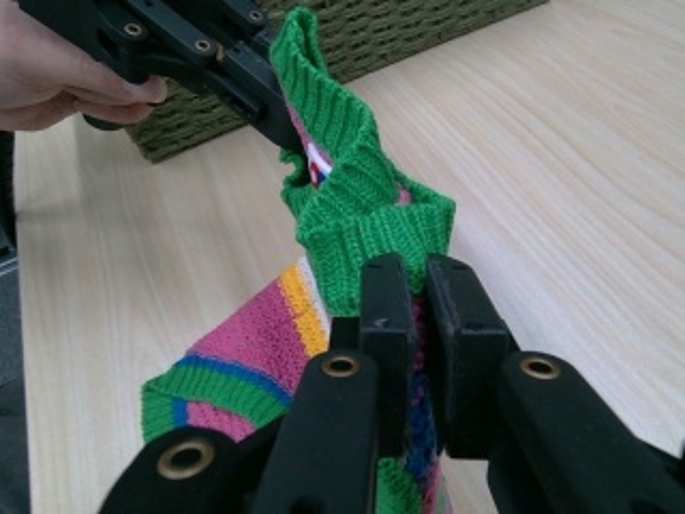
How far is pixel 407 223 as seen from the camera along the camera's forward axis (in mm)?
109

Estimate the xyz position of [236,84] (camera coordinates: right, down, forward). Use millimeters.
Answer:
(-39, -64, 176)

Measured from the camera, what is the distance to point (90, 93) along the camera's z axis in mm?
222

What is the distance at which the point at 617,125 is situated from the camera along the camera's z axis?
0.308m

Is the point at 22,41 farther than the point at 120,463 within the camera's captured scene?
No

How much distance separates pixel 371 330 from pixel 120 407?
0.764 feet

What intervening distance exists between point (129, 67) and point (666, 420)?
10.45 inches

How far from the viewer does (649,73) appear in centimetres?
33.1

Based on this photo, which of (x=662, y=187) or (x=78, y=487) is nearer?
(x=78, y=487)

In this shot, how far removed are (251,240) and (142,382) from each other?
0.105 m

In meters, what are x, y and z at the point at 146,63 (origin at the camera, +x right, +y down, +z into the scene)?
(-0.069, -0.069, 0.167)

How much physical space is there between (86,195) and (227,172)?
112 mm

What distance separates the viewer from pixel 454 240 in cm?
27.8

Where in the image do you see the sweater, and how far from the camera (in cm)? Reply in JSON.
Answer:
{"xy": [341, 204], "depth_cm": 12.5}

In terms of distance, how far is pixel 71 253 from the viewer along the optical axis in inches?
12.93

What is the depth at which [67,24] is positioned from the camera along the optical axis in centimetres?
17.2

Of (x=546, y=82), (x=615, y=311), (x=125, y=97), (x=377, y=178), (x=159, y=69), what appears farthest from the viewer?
(x=546, y=82)

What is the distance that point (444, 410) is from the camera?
0.254ft
